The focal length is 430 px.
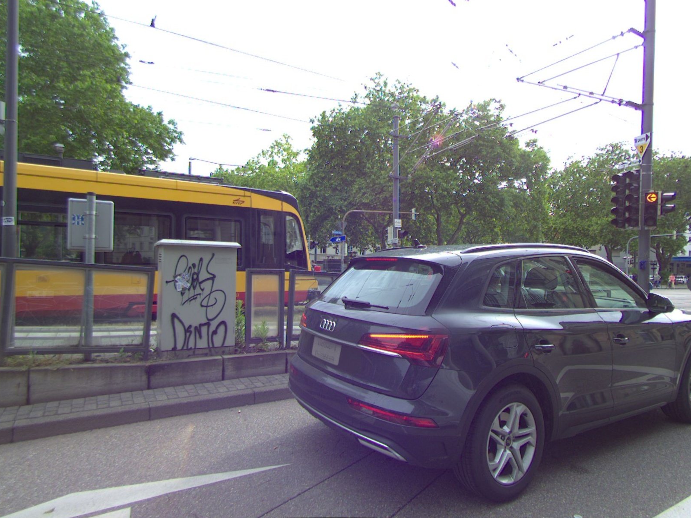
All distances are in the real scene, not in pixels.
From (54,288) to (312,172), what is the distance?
38.5m

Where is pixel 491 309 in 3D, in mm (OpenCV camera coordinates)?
(982, 329, 2891)

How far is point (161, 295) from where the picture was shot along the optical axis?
445 centimetres

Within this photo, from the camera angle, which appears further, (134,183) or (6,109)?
(134,183)

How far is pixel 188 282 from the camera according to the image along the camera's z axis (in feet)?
15.1

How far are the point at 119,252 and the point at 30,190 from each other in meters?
2.03

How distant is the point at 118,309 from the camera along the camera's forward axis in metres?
9.45

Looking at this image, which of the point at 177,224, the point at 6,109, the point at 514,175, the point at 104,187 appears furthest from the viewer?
the point at 514,175

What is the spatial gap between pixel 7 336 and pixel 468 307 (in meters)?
4.58

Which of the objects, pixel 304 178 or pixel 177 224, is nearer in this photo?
pixel 177 224

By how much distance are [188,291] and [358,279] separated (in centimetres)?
204

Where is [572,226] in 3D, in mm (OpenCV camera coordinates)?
(38564, -5273, 73271)

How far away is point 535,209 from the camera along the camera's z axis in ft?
145

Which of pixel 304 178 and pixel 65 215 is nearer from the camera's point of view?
pixel 65 215

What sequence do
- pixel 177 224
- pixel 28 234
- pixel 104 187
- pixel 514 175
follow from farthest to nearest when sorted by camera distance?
pixel 514 175
pixel 177 224
pixel 104 187
pixel 28 234

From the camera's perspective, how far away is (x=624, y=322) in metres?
3.45

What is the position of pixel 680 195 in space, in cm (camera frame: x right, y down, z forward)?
(4863, -880, 6291)

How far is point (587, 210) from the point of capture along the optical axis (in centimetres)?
7449

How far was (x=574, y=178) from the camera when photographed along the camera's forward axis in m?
71.6

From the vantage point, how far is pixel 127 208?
9.46 m

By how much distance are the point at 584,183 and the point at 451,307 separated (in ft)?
270

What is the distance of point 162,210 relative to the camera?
986 centimetres

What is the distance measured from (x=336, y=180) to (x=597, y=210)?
166 feet
